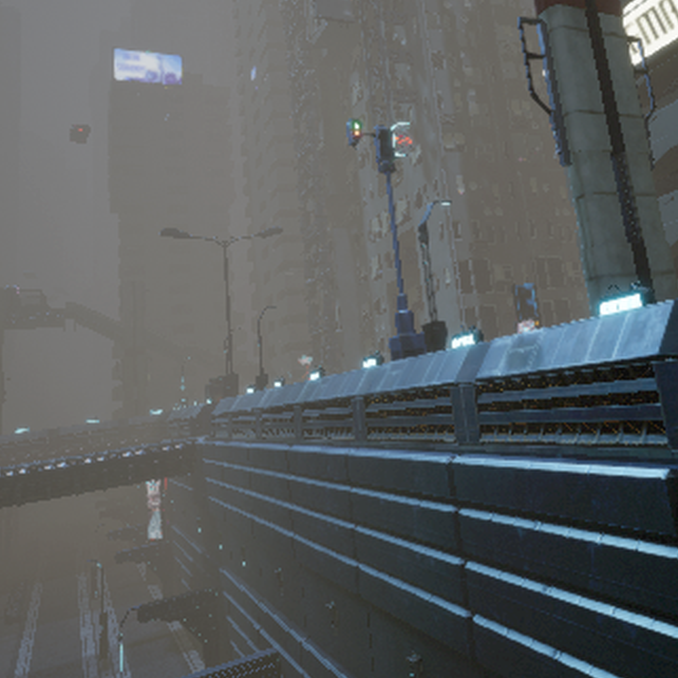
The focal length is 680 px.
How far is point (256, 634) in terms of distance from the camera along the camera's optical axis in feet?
101

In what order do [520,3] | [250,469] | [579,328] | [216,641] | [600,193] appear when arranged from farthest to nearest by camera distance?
[520,3]
[216,641]
[250,469]
[600,193]
[579,328]

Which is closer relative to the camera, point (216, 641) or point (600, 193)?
point (600, 193)

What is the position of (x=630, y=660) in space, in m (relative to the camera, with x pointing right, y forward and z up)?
(3.97, 9.46, -4.26)

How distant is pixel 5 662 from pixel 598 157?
52.2 metres

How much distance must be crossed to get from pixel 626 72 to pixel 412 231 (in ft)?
112

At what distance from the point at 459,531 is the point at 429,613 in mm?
2414

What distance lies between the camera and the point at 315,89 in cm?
5999

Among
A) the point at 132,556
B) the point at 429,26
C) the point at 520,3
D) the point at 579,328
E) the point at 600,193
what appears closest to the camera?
the point at 579,328

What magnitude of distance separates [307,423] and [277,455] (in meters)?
2.65

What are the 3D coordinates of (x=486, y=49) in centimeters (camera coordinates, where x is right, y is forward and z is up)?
(1068, 4597, 2123)

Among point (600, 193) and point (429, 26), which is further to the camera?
point (429, 26)

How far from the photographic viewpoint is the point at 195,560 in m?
46.3

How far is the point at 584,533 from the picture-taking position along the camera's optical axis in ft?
33.4

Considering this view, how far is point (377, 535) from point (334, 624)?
5.18 meters

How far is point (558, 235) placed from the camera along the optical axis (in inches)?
1768

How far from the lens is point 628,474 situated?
906cm

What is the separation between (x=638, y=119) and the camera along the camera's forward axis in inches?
537

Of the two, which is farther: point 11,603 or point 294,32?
point 11,603

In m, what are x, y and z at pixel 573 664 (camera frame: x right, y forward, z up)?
(3.60, 10.74, -4.81)

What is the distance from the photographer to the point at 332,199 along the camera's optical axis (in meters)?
59.4

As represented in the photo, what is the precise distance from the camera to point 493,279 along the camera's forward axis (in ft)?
140

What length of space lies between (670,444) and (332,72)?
56359 millimetres
